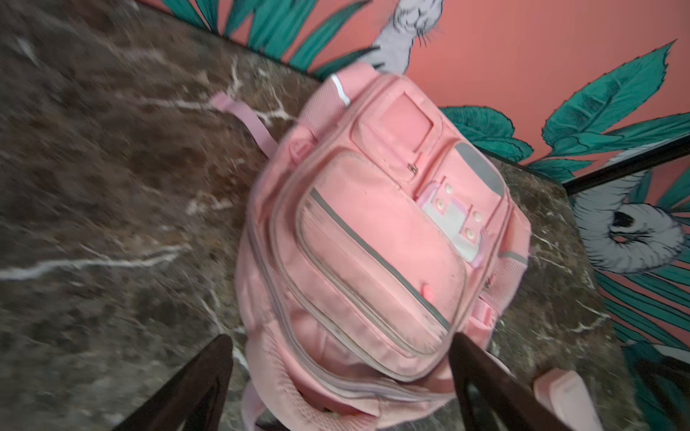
Please estimate how far the grey-silver strip seen at column 314, row 193 lies ahead of the gripper tips along its pointing axis.
6.9in

How far is it, along the gripper's heading, from the fingertips to the pink strap seen at column 221, row 101?
10.6in

In this wrist-cam shot, is the bag seen at column 382, row 261 on the left or the right side of the fingers?
right

Is the gripper's aim off the grey-silver strip seen at column 314, row 193 by no more than 0.48in?
no

Tell me how to nudge the arm so it's aiming right at the pink strap seen at column 221, row 101.
left 5.6in / up 2.5in

if the hand moves 7in straight ahead, does it still fall short of the bag seen at column 382, row 261
no

